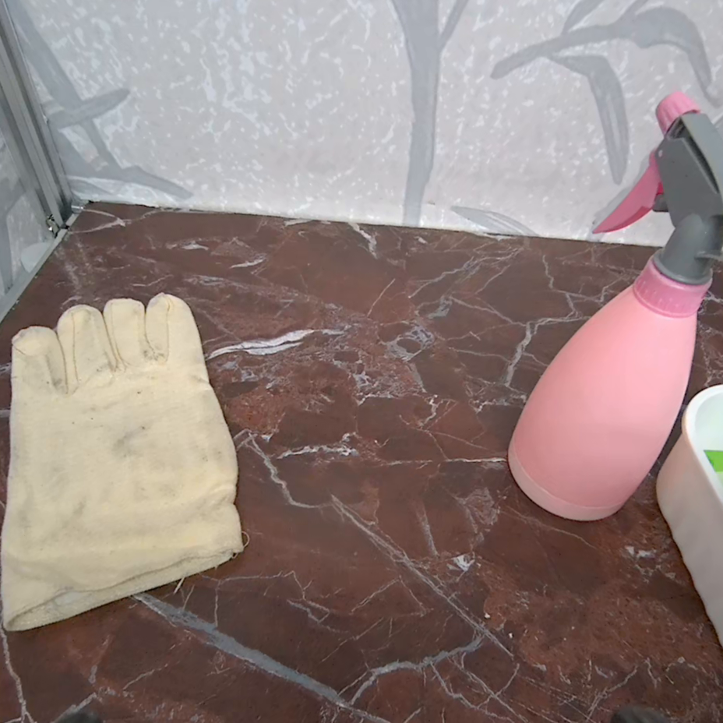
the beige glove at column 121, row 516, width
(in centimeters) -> roughly 14.2 cm
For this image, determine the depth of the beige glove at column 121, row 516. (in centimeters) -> About 32.0 cm.
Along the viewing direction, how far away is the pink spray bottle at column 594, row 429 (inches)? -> About 11.4 in from the camera.
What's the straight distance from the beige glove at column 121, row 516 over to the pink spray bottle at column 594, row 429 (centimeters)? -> 28.1 cm or so.
